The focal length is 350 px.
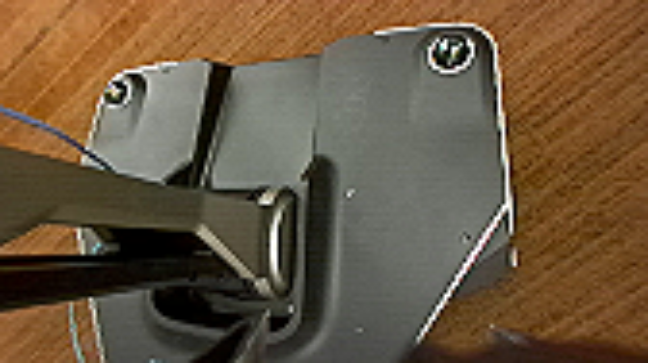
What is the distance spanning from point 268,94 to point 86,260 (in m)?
0.353

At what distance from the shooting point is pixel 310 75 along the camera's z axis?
493 mm

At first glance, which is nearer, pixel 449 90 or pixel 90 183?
pixel 90 183

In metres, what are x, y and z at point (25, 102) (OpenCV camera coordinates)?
(-0.873, -0.232, 1.017)

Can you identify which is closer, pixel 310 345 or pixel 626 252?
pixel 310 345

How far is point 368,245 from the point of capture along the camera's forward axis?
404mm

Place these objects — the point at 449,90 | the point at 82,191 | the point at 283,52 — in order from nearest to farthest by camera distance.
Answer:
1. the point at 82,191
2. the point at 449,90
3. the point at 283,52

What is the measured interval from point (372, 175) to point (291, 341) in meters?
0.212

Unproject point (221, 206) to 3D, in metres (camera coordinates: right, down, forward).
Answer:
(-0.092, 0.023, 0.316)

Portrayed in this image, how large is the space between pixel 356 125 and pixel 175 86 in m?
0.326

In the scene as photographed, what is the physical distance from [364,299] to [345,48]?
0.328 meters

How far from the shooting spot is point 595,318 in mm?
573

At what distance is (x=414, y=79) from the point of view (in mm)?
446

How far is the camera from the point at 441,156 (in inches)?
16.25

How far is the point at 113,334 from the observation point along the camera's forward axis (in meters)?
0.488

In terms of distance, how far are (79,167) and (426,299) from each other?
1.095 ft

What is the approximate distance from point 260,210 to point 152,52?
0.727 metres

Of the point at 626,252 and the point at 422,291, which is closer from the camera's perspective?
the point at 422,291

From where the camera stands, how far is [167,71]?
23.29 inches

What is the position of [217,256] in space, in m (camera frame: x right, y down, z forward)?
(-0.095, 0.068, 0.315)

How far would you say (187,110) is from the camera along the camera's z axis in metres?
0.554

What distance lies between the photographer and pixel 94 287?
0.723ft

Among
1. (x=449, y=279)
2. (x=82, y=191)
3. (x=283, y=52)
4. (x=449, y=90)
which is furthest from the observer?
(x=283, y=52)
